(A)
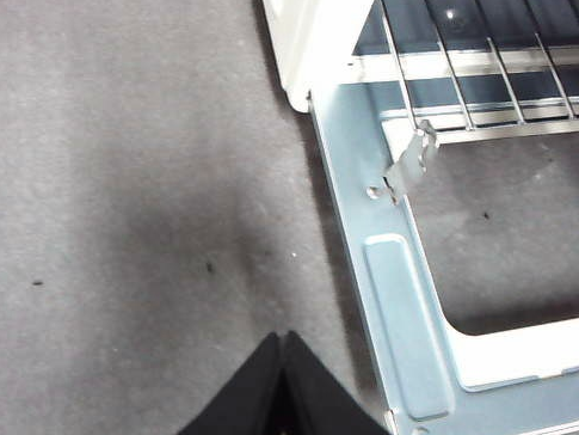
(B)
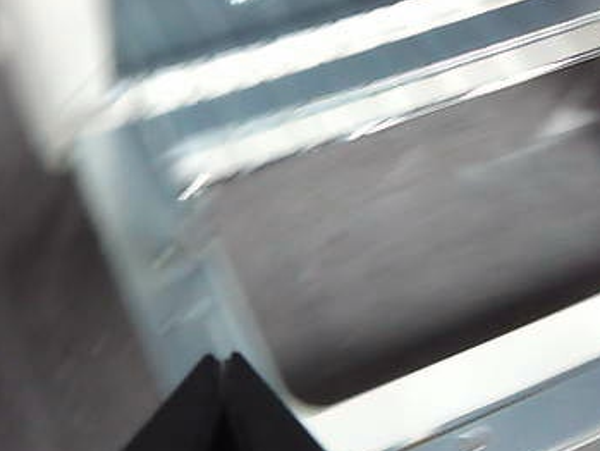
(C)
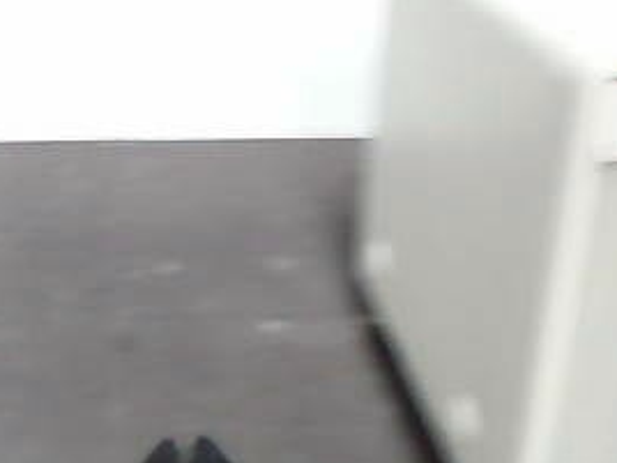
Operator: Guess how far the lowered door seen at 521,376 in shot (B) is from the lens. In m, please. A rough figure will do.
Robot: 0.28 metres
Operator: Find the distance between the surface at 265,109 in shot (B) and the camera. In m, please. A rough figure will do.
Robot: 0.31 metres
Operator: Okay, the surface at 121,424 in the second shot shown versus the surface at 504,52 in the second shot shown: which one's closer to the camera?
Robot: the surface at 121,424 in the second shot shown
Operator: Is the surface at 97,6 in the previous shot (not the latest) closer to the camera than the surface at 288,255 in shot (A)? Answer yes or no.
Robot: yes
